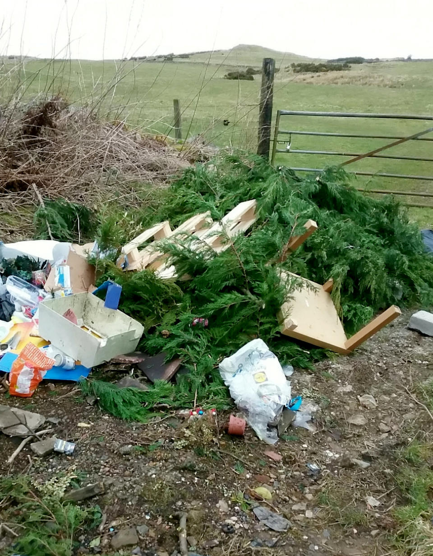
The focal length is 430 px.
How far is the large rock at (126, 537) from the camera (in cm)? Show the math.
Opposite edges: (110, 543), (138, 536)
Real size ≈ 11.3 cm
Size in pixels = √((138 - 110)² + (543 - 536)²) = 29 px
Depth = focal length · real size / size in pixels = 430 · 11.3 / 29 = 167.6 cm
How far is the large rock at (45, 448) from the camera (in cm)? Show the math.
Opposite edges: (30, 448), (56, 439)
Real size ≈ 13.3 cm
Size in pixels = √((56 - 30)² + (448 - 439)²) = 28 px
Depth = focal length · real size / size in pixels = 430 · 13.3 / 28 = 204.2 cm
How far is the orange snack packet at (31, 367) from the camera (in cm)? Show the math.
Opposite edges: (42, 351), (10, 394)
Real size ≈ 31.0 cm
Size in pixels = √((42 - 10)² + (394 - 351)²) = 54 px
Depth = focal length · real size / size in pixels = 430 · 31.0 / 54 = 246.9 cm
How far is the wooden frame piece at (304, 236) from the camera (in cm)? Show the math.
Opposite edges: (287, 250), (315, 221)
Real size ≈ 30.1 cm
Size in pixels = √((315 - 287)² + (250 - 221)²) = 40 px
Depth = focal length · real size / size in pixels = 430 · 30.1 / 40 = 323.6 cm
